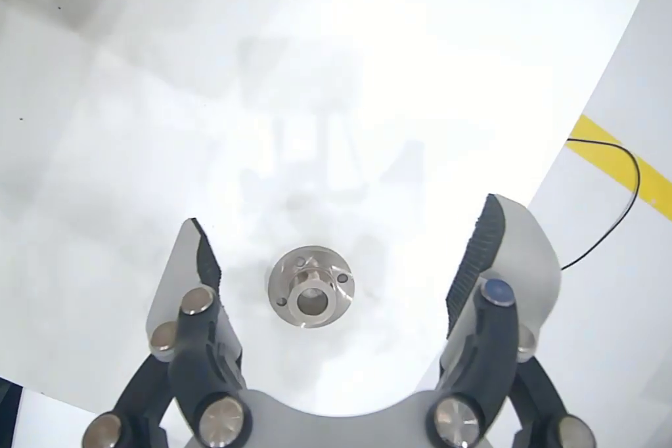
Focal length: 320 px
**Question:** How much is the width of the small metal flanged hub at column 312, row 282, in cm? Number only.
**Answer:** 5.4

